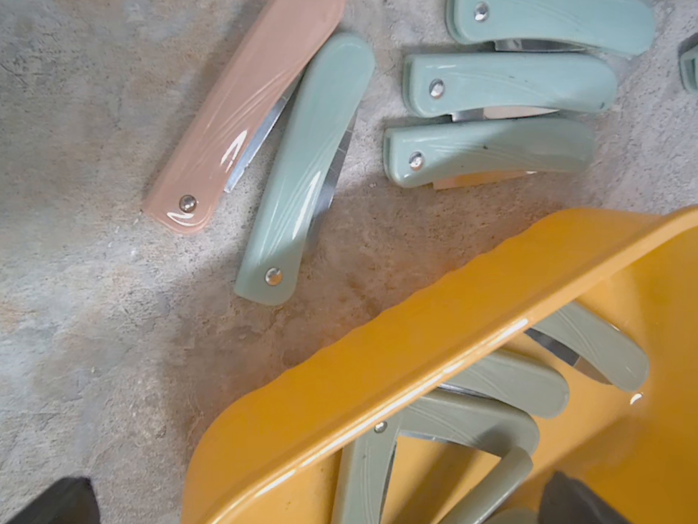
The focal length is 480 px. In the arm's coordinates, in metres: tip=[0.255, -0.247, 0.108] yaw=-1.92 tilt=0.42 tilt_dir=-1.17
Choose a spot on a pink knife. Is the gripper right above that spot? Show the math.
Pink knife: pixel (245, 100)
Where the gripper would land: (244, 314)
Gap right in the image ≈ 0.001 m
Gap up in the image ≈ 0.074 m
Image right, in the arm's axes = (cos(yaw), sin(yaw)) = (cos(-1.92), sin(-1.92)) = (-0.342, -0.940)
Image up, in the arm's axes = (-sin(yaw), cos(yaw)) = (0.940, -0.342)
Move = gap right × image right + gap up × image up = 0.001 × (-0.342, -0.940) + 0.074 × (0.940, -0.342) = (0.069, -0.026) m
New position = tip + move = (0.255, -0.247) + (0.069, -0.026) = (0.324, -0.273) m
Length of the move = √(0.069² + (-0.026)²) = 0.074 m
Lined up (within 0.02 m)? 0.074 ≥ 0.02, so no
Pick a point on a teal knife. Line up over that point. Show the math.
Teal knife: pixel (306, 168)
Where the gripper would land: (244, 314)
Gap right in the image ≈ 0.022 m
Gap up in the image ≈ 0.053 m
Image right, in the arm's axes = (cos(yaw), sin(yaw)) = (cos(-1.92), sin(-1.92)) = (-0.342, -0.940)
Image up, in the arm's axes = (-sin(yaw), cos(yaw)) = (0.940, -0.342)
Move = gap right × image right + gap up × image up = 0.022 × (-0.342, -0.940) + 0.053 × (0.940, -0.342) = (0.042, -0.039) m
New position = tip + move = (0.255, -0.247) + (0.042, -0.039) = (0.297, -0.286) m
Length of the move = √(0.042² + (-0.039)²) = 0.057 m
Already lined up (within 0.02 m)? 0.057 ≥ 0.02, so no
